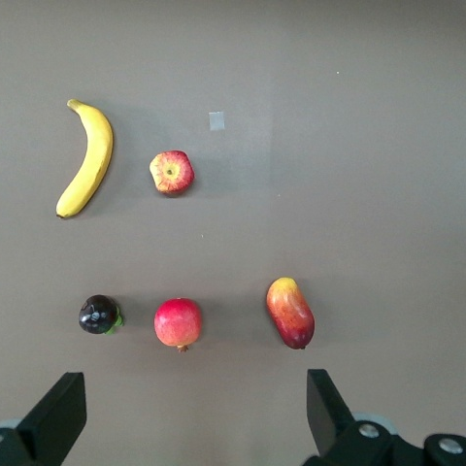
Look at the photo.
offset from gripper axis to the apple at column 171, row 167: 6.7 cm left / 13.1 cm up
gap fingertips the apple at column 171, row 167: 44.1 cm
